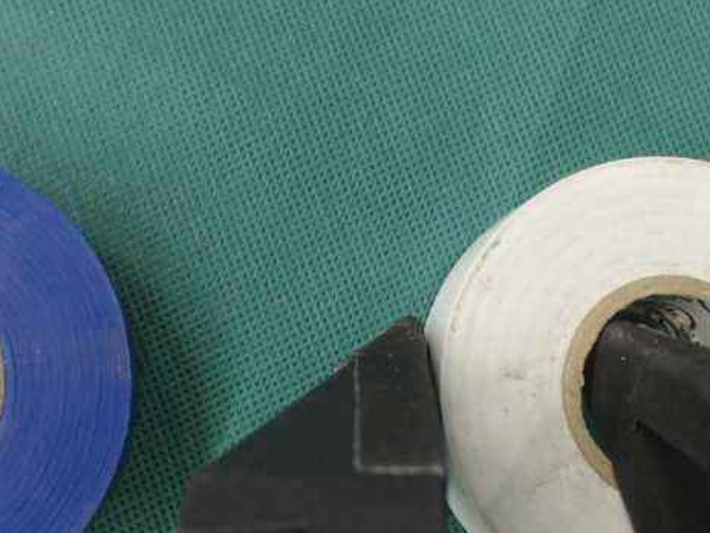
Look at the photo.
> please estimate depth for the point at [23, 138]
[millimeters]
174
> How much distance separates the camera from the point at [130, 3], in millimeters?
181
> Distance of the point at [482, 463] from the lens, in millimeters?
150
> What's the camera depth reading for the point at [253, 382], in millimeters?
173
> At what distance from the camera does the point at [182, 363] appear, in millimeters?
172
> How far away does the point at [257, 388] sit from the point where this was shot, in millimeters?
173
> Distance of the point at [28, 250] from the lens, in millimeters?
153
